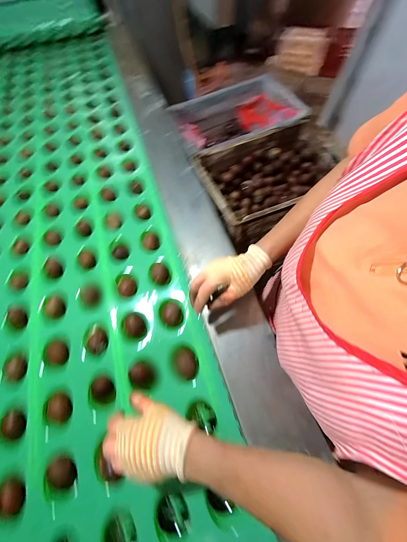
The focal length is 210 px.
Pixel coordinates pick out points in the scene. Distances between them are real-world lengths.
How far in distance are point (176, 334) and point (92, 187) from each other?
19.49 inches

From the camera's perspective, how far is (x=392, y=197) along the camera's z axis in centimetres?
17.8

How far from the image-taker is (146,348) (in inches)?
17.07

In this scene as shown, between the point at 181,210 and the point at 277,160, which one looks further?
the point at 277,160

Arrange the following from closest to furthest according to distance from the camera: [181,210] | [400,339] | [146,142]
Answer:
[400,339]
[181,210]
[146,142]

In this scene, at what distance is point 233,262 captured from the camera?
0.359m

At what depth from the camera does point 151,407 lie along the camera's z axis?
30.9 cm

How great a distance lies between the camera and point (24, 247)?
0.551 meters

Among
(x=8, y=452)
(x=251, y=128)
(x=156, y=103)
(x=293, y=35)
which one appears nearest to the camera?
(x=8, y=452)

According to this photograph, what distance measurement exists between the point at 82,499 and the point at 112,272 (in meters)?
0.394

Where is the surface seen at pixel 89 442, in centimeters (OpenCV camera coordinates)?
(-20.0, 30.1, 37.6)

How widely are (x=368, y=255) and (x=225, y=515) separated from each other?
0.425 meters

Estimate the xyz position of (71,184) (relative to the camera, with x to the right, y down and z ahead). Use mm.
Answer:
(-389, -255, 630)

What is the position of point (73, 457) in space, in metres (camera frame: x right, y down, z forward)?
(-0.223, 0.319, 0.366)

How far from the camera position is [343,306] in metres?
0.185

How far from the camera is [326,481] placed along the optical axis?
0.233 m

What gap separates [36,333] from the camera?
0.452 meters

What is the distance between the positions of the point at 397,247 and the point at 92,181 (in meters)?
0.715

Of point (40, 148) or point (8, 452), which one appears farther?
point (40, 148)

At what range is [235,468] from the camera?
0.817ft

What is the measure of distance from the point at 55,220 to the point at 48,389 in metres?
0.417

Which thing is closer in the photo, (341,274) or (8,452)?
(341,274)

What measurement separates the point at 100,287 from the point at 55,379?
7.60 inches
